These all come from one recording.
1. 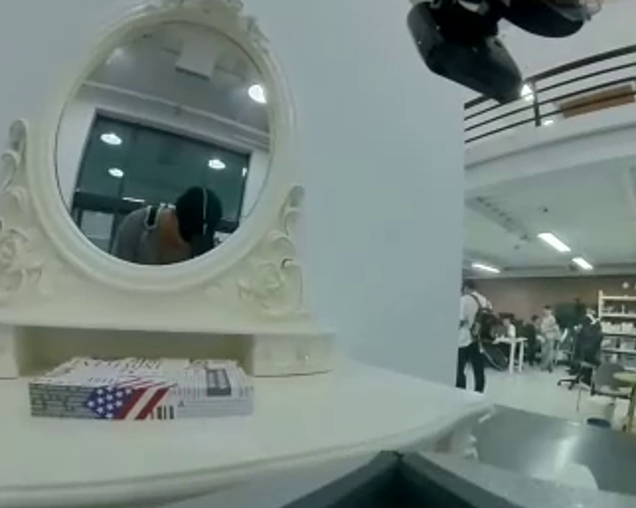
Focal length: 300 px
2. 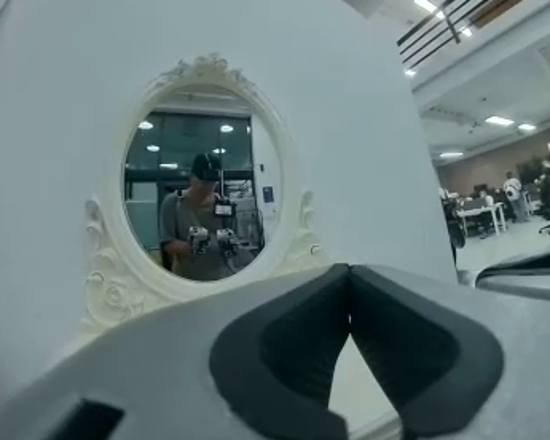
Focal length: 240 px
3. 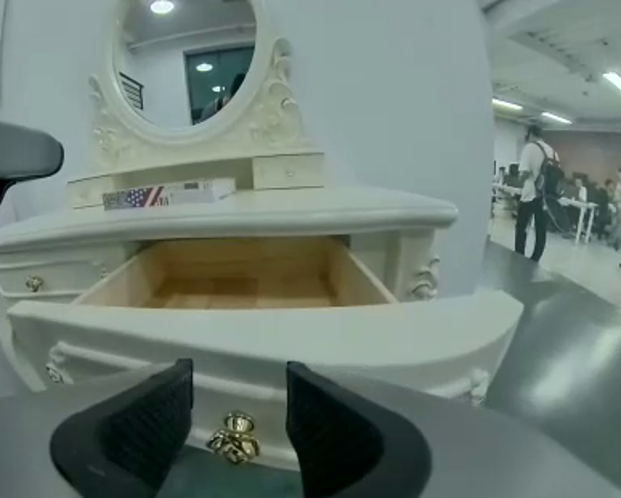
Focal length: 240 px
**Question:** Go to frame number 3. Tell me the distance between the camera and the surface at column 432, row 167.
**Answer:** 0.75 metres

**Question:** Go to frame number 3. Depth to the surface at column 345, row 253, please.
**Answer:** 0.33 metres

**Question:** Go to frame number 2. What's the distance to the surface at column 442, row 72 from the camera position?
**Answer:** 2.23 metres

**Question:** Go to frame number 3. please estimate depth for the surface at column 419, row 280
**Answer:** 0.37 metres

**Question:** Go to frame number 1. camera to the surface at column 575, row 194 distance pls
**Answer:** 2.86 metres

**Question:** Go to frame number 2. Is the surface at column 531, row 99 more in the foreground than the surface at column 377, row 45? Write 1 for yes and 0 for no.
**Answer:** 0

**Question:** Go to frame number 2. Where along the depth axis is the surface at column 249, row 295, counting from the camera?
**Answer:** 0.10 metres

